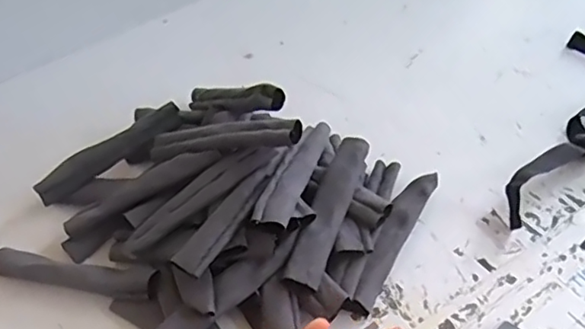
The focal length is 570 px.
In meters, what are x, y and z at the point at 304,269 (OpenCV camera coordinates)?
(0.011, 0.100, 0.548)

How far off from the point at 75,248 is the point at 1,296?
0.087 metres

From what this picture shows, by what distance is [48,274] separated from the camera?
60.3 centimetres

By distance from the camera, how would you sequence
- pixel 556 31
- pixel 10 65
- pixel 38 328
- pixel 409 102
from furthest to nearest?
1. pixel 10 65
2. pixel 556 31
3. pixel 409 102
4. pixel 38 328

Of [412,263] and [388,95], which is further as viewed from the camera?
[388,95]

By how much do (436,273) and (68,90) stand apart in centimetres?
67.9

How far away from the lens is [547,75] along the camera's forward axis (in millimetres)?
776

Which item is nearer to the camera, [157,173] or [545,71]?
[157,173]

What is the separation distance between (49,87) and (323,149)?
21.18 inches

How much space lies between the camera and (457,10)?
906 mm

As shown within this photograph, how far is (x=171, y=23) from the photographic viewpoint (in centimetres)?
93.2

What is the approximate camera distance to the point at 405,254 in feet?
1.962

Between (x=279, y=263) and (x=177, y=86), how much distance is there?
0.425 meters

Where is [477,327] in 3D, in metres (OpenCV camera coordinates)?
(0.175, 0.154, 0.541)

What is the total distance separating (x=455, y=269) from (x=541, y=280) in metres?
0.082

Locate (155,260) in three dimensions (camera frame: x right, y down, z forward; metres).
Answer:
(-0.142, 0.100, 0.591)

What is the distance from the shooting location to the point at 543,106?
2.415 ft

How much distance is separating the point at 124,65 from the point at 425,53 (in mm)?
482

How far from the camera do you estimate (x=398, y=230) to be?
59.7 centimetres

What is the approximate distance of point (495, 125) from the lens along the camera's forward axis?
71.6 centimetres

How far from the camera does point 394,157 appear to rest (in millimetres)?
692

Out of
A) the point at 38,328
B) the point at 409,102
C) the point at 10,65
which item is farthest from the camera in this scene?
the point at 10,65

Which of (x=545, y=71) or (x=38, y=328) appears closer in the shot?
(x=38, y=328)
